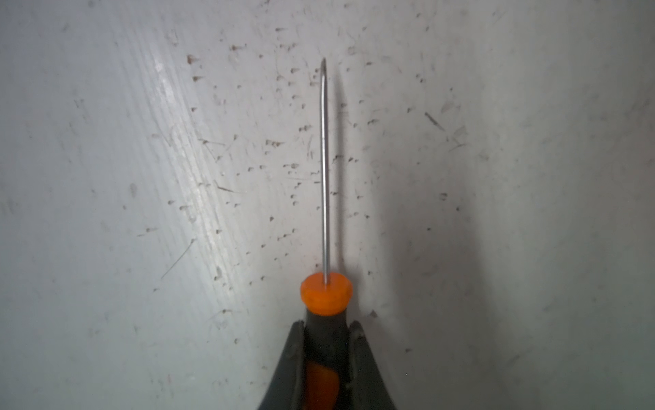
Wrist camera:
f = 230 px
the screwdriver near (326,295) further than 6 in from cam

no

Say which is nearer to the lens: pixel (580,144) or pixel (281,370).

Pixel (281,370), it seems.

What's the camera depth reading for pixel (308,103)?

3.8 in.

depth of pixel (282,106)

3.7 in from the camera.

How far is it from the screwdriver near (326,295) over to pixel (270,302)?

approx 1.3 in

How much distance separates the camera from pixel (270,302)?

4.0 in from the camera.

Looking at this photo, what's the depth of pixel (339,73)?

Maybe 3.8 in.

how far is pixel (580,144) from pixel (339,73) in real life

About 4.8 in apart.

